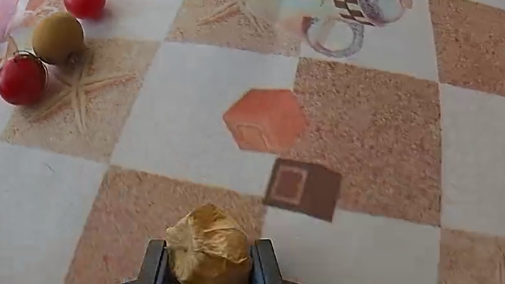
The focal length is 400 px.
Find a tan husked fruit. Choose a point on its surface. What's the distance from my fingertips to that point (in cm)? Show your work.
Where the fingertips would meet: at (214, 260), depth ≈ 12.9 cm
Tan husked fruit: at (208, 251), depth ≈ 10.3 cm
Ahead = object depth - fingertip depth = 10.3 - 12.9 = -2.6 cm
Right of the fingertips ≈ -0.2 cm
Down from the fingertips ≈ -1.0 cm
Straight-line distance = sqrt(ahead^2 + right^2 + down^2) = sqrt((-2.6)^2 + (-0.2)^2 + (-1.0)^2) = 2.8 cm
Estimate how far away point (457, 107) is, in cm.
14.5
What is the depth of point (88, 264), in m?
0.135
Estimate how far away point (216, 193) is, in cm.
14.3
